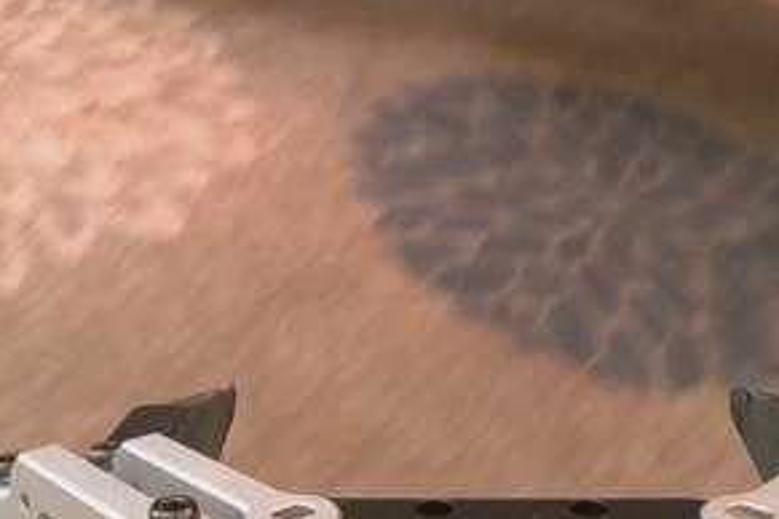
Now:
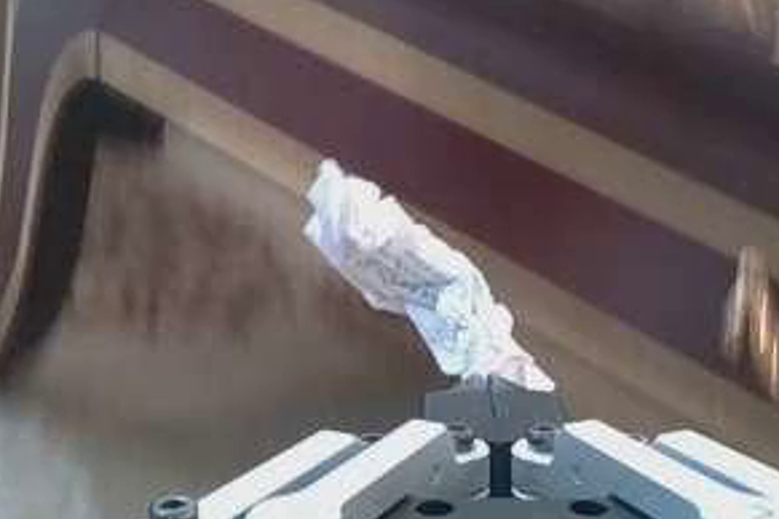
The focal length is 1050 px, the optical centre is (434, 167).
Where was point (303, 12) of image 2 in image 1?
out of view
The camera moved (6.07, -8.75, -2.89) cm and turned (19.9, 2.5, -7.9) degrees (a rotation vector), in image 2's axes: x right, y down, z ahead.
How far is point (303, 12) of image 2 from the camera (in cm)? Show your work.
Same point in image 1: out of view, so can't triangulate
Depth by eye ≈ 66.0 cm
